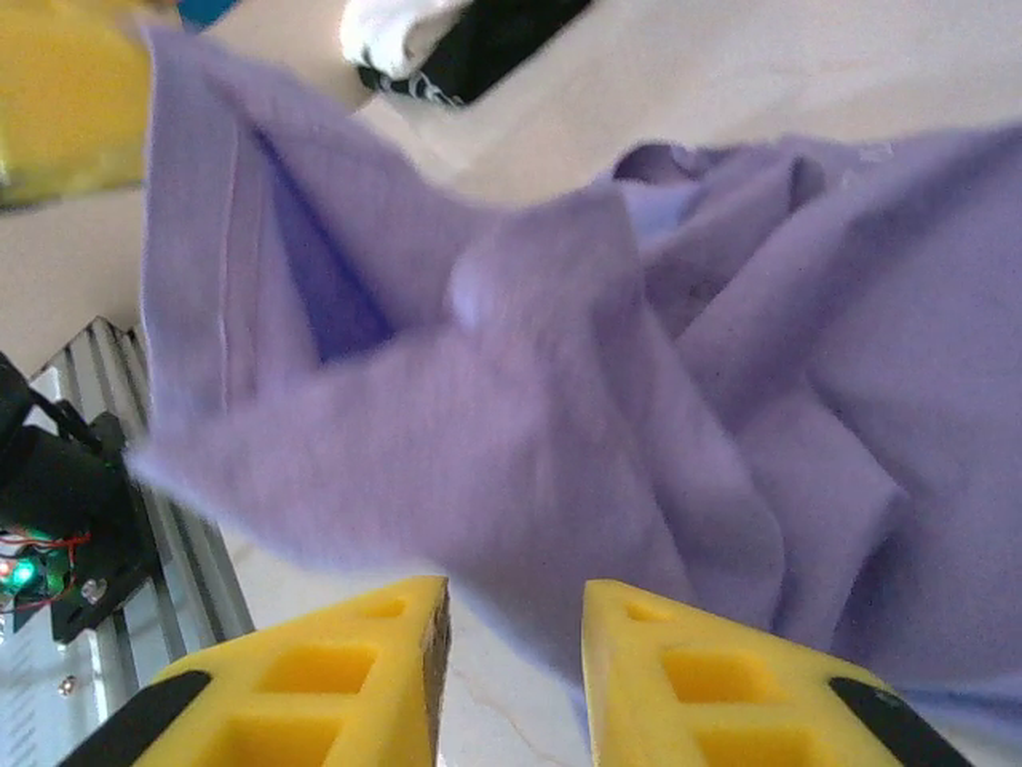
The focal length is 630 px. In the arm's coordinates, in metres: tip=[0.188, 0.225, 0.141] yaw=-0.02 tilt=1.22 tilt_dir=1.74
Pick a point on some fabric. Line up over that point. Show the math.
Fabric: pixel (711, 379)
Where the gripper would land: (713, 757)
Error right in the picture: about 0.030 m
Error up in the picture: about 0.083 m
Picture right, in the arm's axes = (cos(yaw), sin(yaw)) = (cos(-0.02), sin(-0.02)) = (1.000, -0.020)
Picture up, in the arm's axes = (-sin(yaw), cos(yaw)) = (0.020, 1.000)
Move = error right * picture right + error up * picture up = 0.030 * (1.000, -0.020) + 0.083 * (0.020, 1.000) = (0.032, 0.082) m
Target = tip + move = (0.188, 0.225) + (0.032, 0.082) = (0.220, 0.307) m
Distance to move = sqrt(0.032^2 + 0.082^2) = 0.088 m
Lined up before moving (within 0.02 m)? 0.088 >= 0.02, so no
